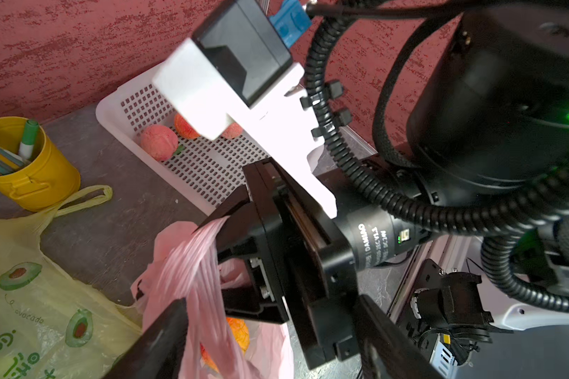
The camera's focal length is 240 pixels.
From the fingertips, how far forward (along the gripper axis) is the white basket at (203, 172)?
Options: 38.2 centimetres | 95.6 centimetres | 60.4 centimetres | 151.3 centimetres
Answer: 38.2 centimetres
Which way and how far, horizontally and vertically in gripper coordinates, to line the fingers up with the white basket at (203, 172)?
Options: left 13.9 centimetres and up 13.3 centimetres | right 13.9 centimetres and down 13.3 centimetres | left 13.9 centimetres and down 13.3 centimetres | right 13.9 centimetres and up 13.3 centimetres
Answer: left 13.9 centimetres and down 13.3 centimetres
